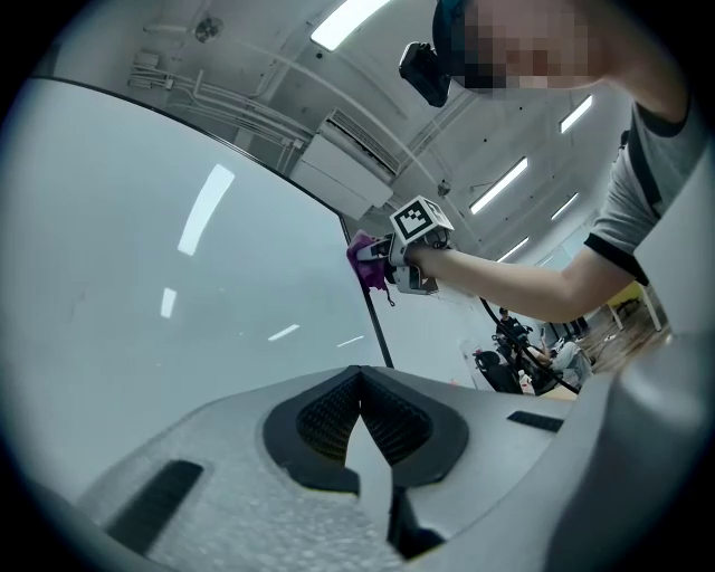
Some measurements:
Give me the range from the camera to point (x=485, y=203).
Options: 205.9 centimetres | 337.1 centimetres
205.9 centimetres
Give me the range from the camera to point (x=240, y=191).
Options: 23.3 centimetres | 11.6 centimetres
23.3 centimetres
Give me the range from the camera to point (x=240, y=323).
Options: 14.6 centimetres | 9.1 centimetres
14.6 centimetres
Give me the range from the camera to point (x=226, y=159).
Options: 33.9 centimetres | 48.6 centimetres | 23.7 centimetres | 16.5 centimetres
23.7 centimetres
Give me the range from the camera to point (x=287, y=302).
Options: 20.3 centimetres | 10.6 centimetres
20.3 centimetres
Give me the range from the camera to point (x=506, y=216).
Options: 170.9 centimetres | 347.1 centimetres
347.1 centimetres
